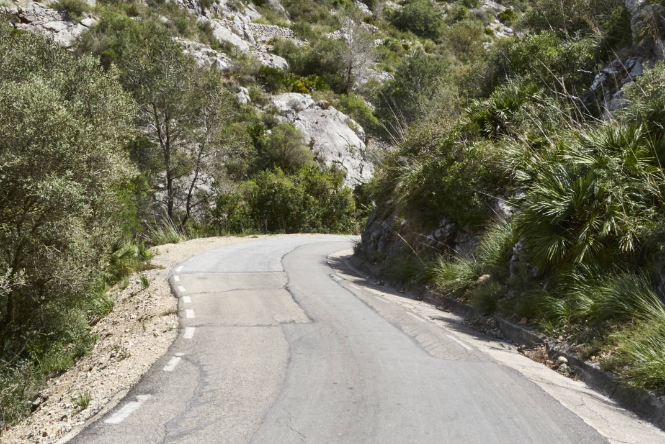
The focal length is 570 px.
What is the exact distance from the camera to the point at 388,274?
1512 cm

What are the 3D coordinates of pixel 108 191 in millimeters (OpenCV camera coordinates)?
(-5320, -737, 13144)

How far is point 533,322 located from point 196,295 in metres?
6.72

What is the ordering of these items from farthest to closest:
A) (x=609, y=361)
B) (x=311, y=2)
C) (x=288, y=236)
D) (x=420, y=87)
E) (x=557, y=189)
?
1. (x=311, y=2)
2. (x=420, y=87)
3. (x=288, y=236)
4. (x=557, y=189)
5. (x=609, y=361)

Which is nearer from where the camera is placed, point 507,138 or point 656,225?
point 656,225

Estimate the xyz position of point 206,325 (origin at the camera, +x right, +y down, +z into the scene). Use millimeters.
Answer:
(-2139, 1709, 9575)

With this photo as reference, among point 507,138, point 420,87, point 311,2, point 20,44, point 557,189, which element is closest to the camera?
point 557,189

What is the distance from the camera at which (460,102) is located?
57.0ft

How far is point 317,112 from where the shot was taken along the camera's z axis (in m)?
38.5

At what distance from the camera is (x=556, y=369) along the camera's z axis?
7.60 meters

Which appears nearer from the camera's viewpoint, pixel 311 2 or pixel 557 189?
pixel 557 189

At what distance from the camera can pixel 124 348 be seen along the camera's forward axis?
941 cm

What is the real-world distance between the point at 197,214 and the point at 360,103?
635 inches

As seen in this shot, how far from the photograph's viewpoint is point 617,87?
12363 millimetres

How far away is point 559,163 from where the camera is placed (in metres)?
9.70

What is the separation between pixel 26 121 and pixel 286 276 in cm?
704

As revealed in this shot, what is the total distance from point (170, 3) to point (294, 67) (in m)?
10.2

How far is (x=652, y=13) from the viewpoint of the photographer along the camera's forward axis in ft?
39.3

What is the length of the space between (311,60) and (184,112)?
16.0m

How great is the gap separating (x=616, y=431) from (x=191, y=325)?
6431 mm

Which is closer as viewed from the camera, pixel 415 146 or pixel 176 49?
pixel 415 146

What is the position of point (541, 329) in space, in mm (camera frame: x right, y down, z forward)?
(3032, 1537, 8621)

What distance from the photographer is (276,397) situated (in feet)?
19.7
